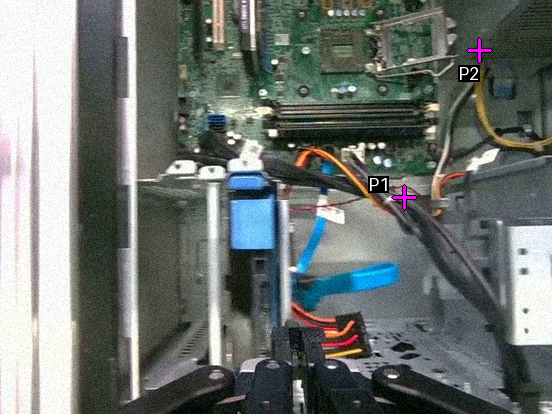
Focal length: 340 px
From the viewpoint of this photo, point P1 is 269 mm away.
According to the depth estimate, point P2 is 279 mm from the camera.
